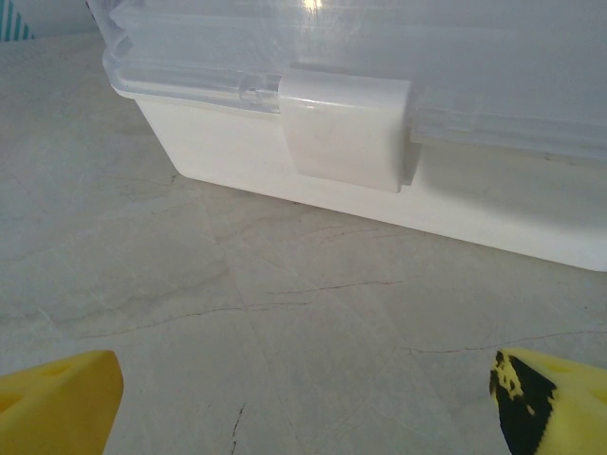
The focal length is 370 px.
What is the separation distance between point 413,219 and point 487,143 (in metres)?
0.06

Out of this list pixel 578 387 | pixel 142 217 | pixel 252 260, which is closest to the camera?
pixel 578 387

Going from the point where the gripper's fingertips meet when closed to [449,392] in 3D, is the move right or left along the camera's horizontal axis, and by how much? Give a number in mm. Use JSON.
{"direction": "right", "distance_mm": 57}

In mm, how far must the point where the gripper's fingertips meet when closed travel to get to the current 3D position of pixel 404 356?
76

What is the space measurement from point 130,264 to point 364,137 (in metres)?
0.14

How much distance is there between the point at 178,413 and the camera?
0.15m

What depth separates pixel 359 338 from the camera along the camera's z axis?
161mm

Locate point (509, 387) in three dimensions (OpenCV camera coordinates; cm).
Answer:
(4.9, 3.7, 8.6)

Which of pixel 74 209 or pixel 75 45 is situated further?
pixel 75 45

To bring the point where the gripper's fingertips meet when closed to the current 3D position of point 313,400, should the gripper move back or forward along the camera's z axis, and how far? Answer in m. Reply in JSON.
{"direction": "forward", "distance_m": 0.055}

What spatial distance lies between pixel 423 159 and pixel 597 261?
9.0 cm

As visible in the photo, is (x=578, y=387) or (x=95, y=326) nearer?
(x=578, y=387)

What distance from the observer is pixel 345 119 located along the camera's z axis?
0.13 metres

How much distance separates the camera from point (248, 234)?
0.669 feet

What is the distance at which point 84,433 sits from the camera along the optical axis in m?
0.08

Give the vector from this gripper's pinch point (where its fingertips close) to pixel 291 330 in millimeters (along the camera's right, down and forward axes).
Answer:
(-5, 10, 74)

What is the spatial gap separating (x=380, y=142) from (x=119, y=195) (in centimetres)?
17.9

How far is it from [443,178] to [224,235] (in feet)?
0.38

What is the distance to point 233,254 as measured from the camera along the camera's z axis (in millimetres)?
197

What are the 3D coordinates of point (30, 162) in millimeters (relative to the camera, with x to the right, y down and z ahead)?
(-200, -49, 275)

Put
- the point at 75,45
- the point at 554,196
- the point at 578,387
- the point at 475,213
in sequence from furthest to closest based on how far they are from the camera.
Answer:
the point at 75,45 → the point at 475,213 → the point at 554,196 → the point at 578,387

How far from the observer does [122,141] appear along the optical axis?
10.83 inches

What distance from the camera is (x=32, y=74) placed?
0.37m

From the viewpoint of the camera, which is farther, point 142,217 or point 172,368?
point 142,217

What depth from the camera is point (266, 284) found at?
183 millimetres

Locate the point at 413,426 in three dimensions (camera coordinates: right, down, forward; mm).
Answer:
(43, 74, 138)

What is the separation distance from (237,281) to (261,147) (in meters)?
0.07
